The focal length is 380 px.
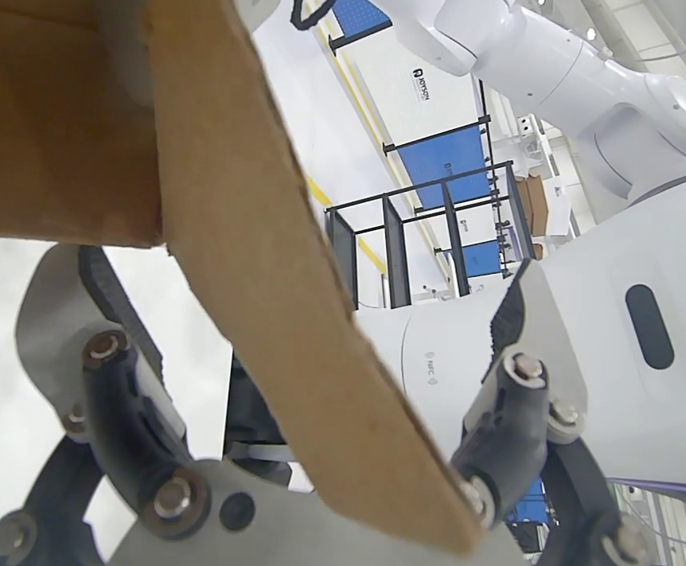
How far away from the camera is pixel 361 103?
3482 mm

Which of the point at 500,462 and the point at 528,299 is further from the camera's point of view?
the point at 528,299

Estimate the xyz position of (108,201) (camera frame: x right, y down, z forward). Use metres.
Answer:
(-0.051, -0.018, 0.079)

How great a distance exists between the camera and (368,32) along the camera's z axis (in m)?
2.946

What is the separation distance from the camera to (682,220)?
32.0 centimetres

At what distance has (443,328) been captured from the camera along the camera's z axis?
1.633 ft

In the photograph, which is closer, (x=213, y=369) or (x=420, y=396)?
(x=213, y=369)

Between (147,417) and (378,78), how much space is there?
12.572 feet

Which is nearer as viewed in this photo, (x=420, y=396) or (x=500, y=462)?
(x=500, y=462)

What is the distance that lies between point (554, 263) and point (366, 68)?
345.8cm

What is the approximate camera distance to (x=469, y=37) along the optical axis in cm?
35.7

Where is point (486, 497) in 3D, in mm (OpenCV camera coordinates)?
(23, 34, 64)

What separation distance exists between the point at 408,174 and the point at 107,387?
435.1cm

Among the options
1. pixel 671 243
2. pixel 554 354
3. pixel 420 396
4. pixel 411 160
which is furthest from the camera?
pixel 411 160

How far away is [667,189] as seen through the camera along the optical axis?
1.172ft

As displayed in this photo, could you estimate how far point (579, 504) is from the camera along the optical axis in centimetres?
7.5

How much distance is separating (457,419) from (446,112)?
148.53 inches

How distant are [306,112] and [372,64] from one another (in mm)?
1363

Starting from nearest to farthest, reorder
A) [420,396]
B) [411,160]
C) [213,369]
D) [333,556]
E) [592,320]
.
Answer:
1. [333,556]
2. [592,320]
3. [213,369]
4. [420,396]
5. [411,160]

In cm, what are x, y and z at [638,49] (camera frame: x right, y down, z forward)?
(328.4, -255.4, 392.8)

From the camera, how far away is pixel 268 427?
2.678 feet

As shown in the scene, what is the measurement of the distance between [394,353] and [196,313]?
0.257 m

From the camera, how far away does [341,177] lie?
2727 millimetres
